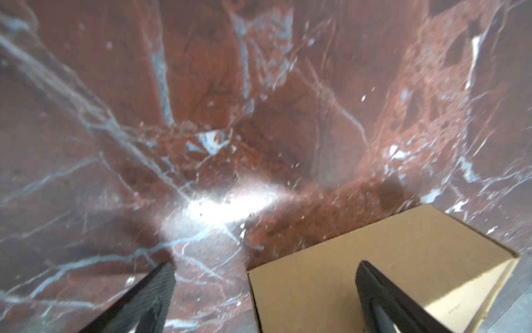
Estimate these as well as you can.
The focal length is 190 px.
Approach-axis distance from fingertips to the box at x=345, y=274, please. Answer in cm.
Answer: 0.9cm
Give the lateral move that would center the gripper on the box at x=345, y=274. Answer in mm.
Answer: 48mm right
